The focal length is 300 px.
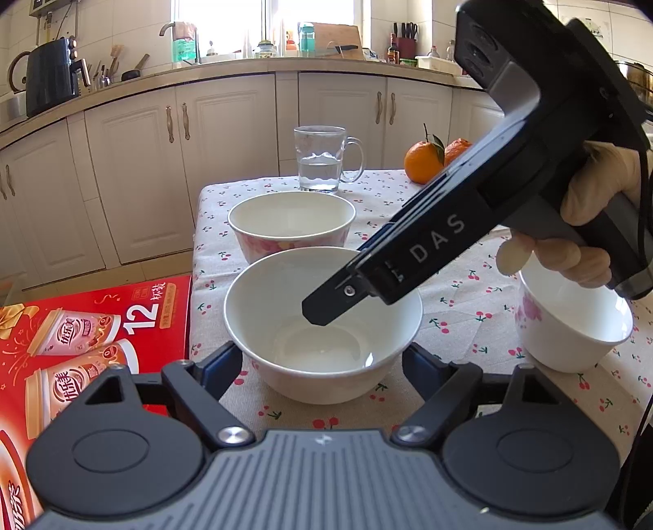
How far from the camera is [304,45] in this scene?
105.2cm

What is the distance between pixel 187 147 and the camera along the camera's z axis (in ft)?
3.225

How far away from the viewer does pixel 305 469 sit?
48 millimetres

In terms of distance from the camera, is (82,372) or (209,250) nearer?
(82,372)

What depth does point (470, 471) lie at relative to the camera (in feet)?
0.143

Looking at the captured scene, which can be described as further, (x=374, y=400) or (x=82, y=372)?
(x=82, y=372)

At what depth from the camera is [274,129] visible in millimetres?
1062

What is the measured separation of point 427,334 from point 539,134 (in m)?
0.167

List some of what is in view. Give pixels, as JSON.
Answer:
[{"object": "small bowl", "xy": [571, 322]}]

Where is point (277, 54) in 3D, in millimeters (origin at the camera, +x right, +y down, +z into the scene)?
(-233, -1114, 1232)

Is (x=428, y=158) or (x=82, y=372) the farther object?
(x=428, y=158)

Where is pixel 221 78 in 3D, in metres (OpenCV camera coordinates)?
(-0.364, -0.701, 0.881)

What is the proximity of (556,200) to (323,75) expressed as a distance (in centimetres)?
116.4

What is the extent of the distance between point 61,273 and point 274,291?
1.427m

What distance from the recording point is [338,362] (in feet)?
0.581

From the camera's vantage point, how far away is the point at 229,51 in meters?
1.206

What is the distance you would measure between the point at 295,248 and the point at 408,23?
6.091 feet

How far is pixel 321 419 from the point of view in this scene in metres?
0.155
